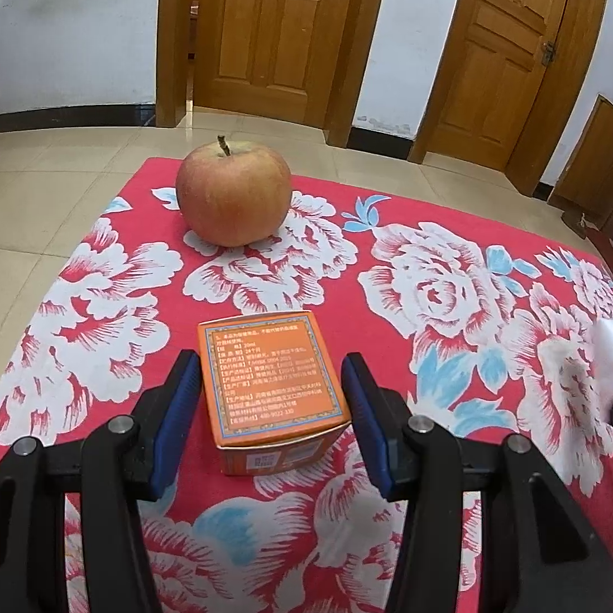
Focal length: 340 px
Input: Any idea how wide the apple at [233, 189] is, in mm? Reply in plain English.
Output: The apple at [233, 189]: about 67 mm.
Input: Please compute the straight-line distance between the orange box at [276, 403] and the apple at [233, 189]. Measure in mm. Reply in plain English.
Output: roughly 116 mm
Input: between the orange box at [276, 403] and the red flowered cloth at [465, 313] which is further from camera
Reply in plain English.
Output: The red flowered cloth lies farther out.
